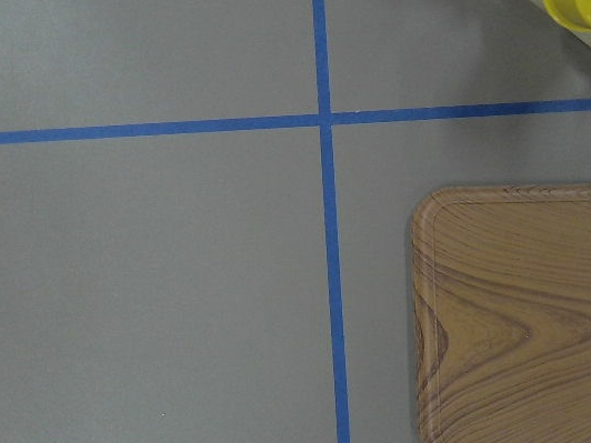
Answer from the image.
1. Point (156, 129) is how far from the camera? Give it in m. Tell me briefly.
The camera is 0.431 metres from point (156, 129).
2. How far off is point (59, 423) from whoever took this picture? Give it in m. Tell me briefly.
About 0.421 metres from the camera.
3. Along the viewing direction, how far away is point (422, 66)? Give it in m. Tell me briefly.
0.424 metres, roughly.
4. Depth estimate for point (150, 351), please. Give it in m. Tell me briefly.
About 0.421 metres from the camera.
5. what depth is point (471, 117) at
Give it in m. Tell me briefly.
I'd say 0.418 metres.
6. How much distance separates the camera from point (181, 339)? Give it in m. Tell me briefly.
0.420 metres.
